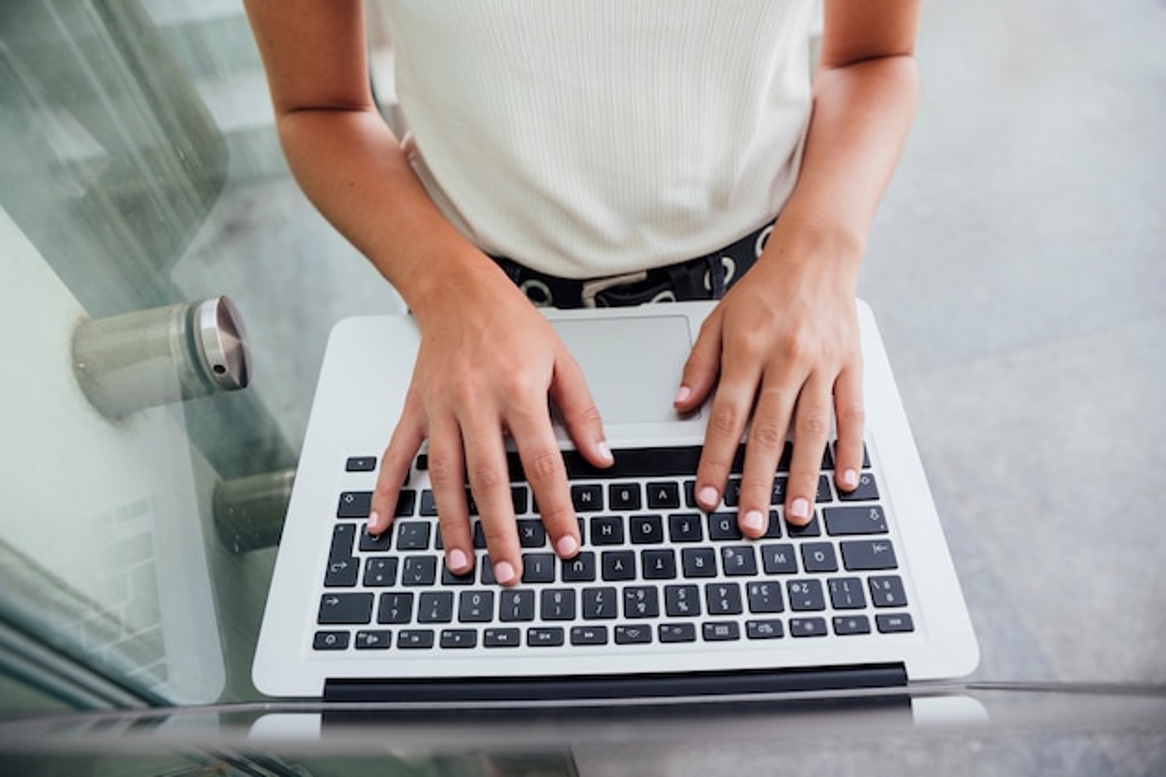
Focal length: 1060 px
Prompt: depth from camera for the belt buckle
Response: 25.4 inches

Prompt: Given 9 inches, is the laptop hinge nearer the camera than that? Write 1 for yes and 0 for no.
Response: 0

Prompt: depth from camera for the function key row
Response: 19.3 inches

